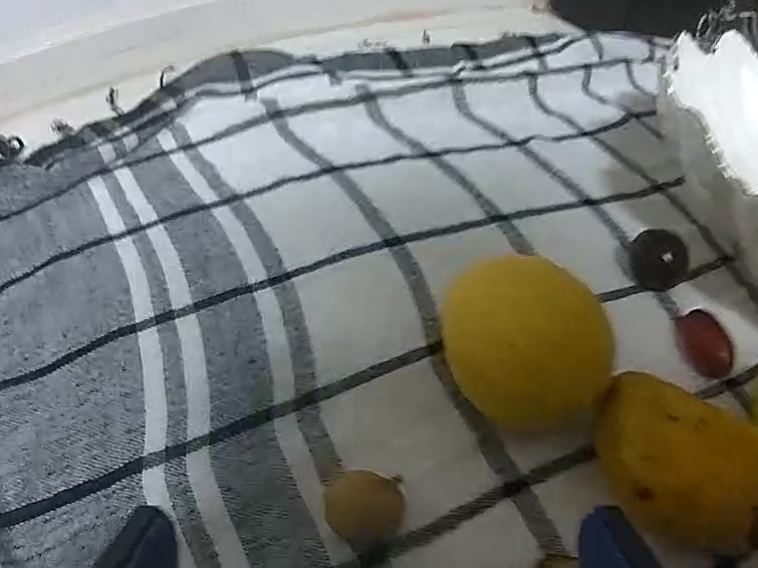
Prompt: If you cropped rows off the top of the photo one at a time, which of the big yellow fruit at <527, 341> or the mango would disappear first?
Response: the big yellow fruit

Prompt: If someone behind the camera can't find the dark round fruit at <660, 258>, should I say check to the right or left of the big yellow fruit at <527, 341>?
Response: right

Prompt: Using a heat-style depth colormap where near is light and far is dark, would the mango or the dark round fruit at <660, 258> be the lighter patch? Answer the mango or the dark round fruit at <660, 258>.
Response: the mango

Prompt: Lowering the maximum range of a depth filter until one of the mango or the dark round fruit at <660, 258> is dropped, which goes first?
Response: the dark round fruit

Prompt: If the big yellow fruit at <527, 341> were nudged slightly to the right from the camera's view, would the big yellow fruit at <527, 341> and the mango end up closer together or further apart?
Response: closer together

Prompt: If someone claimed the small brownish fruit at <366, 507> is larger than the big yellow fruit at <527, 341>, would they be in error?
Response: yes

